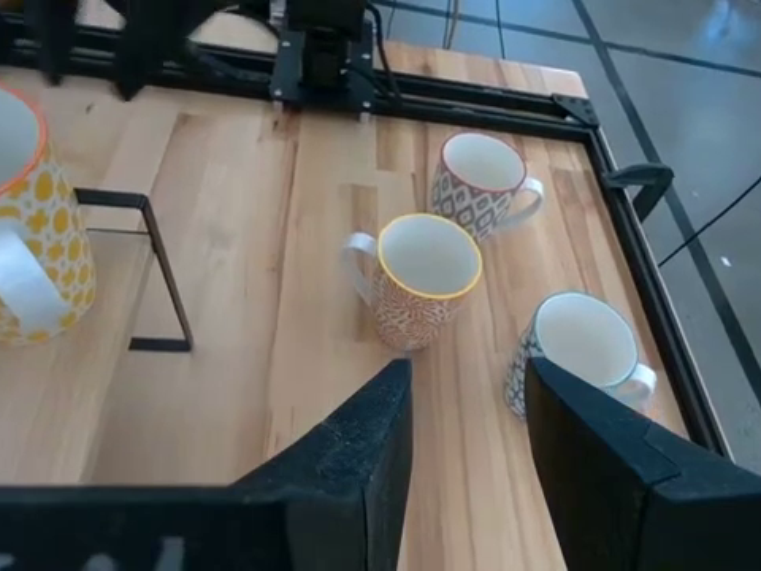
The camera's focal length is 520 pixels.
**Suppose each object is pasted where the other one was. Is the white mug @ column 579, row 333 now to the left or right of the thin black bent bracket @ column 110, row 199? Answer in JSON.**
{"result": "left"}

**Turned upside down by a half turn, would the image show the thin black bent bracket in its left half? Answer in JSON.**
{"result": "no"}

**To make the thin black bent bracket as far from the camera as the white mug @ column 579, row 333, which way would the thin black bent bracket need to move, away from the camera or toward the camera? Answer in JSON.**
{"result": "away from the camera"}

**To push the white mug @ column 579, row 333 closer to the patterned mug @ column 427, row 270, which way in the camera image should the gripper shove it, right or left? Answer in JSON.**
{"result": "left"}

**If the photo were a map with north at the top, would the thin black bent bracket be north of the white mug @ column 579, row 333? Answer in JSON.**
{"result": "yes"}

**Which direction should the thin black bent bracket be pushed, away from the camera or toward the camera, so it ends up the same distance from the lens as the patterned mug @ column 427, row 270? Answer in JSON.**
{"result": "away from the camera"}

